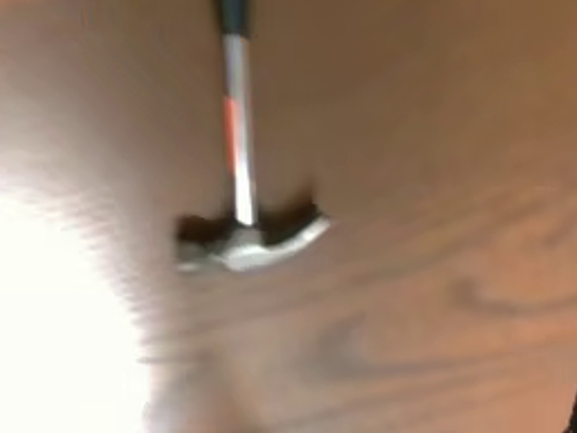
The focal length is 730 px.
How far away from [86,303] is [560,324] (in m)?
0.253

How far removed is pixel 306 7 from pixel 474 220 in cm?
14.0

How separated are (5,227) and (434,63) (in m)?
0.196

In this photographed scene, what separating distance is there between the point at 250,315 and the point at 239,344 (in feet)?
0.054

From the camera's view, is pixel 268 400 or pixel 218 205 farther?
pixel 268 400

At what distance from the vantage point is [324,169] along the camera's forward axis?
32.6cm

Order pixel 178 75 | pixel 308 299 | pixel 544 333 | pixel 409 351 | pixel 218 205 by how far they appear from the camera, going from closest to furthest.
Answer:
pixel 178 75 < pixel 218 205 < pixel 308 299 < pixel 409 351 < pixel 544 333

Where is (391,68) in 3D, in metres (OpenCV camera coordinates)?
(0.044, -0.064, 0.316)

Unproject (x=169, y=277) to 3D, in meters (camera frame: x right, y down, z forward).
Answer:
(-0.054, 0.027, 0.324)

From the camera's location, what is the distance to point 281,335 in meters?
0.356

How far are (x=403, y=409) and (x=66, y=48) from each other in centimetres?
25.8

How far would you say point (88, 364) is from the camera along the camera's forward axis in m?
0.330

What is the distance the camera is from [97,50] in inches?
10.72

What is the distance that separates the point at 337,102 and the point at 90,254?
0.124 m

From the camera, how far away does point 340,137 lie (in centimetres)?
32.2

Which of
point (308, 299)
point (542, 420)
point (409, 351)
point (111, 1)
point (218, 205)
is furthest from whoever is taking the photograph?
point (542, 420)

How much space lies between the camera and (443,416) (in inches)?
16.31

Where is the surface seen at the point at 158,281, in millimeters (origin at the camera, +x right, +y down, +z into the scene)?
(-59, 29, 323)

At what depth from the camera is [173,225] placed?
0.314 meters

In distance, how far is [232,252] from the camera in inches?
12.89

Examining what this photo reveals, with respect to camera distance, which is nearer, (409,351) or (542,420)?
(409,351)

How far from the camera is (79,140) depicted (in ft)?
0.934

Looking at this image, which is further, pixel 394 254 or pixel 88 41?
pixel 394 254
